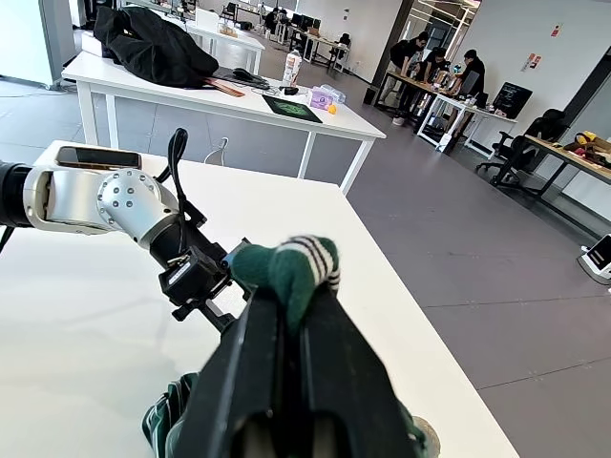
### From the camera, how far is the point at (x=435, y=415) in centimeters? Roughly is fine. Number only.
40

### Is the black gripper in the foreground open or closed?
Closed on the fabric

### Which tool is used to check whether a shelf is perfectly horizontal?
A spirit level

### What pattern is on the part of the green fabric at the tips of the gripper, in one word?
Stripes

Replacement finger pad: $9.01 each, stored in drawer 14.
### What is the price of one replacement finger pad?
$9.01

### please estimate depth for the point at (x=128, y=25)
I need it in centimeters. Roughly is fine. Number only.
101

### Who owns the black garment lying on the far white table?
The photo can't tell me who owns it.

